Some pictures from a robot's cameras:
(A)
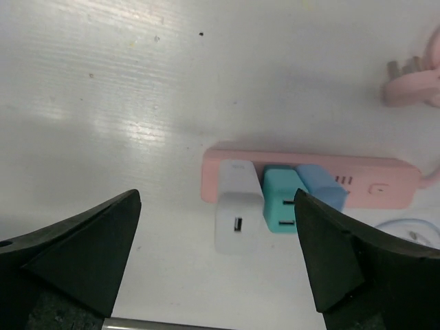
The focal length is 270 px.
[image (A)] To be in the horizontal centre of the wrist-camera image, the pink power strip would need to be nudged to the left.
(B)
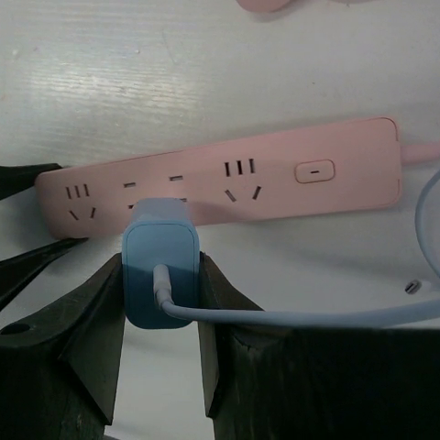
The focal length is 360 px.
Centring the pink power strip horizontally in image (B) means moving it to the left.
